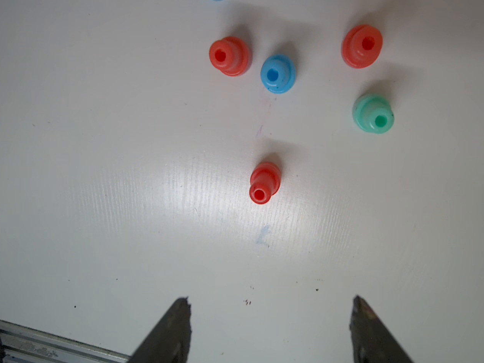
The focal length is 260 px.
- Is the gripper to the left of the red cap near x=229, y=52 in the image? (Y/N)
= N
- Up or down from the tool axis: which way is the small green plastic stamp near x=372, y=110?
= up
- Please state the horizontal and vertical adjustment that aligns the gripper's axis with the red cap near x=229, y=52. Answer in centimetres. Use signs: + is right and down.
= (-2.8, -7.7)
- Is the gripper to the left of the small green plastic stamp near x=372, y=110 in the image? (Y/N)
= Y
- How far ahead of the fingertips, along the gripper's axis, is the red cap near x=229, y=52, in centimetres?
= 11.7
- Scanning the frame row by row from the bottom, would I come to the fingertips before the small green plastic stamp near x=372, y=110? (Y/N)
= Y
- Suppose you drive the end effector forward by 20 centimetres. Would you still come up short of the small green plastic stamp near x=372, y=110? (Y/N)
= N
